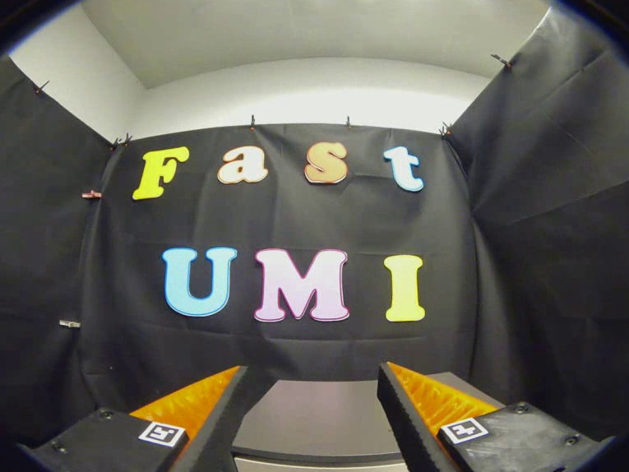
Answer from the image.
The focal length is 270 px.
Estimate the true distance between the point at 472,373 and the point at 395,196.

around 901 millimeters

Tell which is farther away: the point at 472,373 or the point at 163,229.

the point at 163,229

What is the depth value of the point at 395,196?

around 1107 millimeters

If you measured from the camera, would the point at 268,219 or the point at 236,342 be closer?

the point at 236,342

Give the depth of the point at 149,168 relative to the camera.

around 1172 millimeters

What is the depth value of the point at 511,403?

around 559 millimeters

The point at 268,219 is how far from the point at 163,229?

around 468 millimeters

